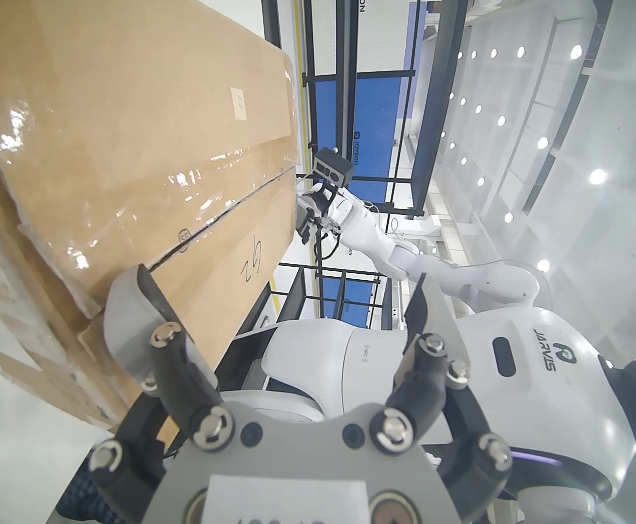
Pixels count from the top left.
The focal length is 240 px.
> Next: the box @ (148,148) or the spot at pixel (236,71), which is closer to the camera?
box @ (148,148)
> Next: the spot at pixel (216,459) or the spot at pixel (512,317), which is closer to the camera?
spot at pixel (216,459)
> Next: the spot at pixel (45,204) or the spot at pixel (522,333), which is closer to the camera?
spot at pixel (45,204)
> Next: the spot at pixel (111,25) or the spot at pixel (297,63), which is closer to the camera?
spot at pixel (111,25)
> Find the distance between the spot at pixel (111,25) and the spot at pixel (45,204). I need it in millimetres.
73
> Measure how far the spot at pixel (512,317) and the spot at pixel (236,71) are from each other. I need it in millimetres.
515
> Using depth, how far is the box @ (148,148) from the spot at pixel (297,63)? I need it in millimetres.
3033
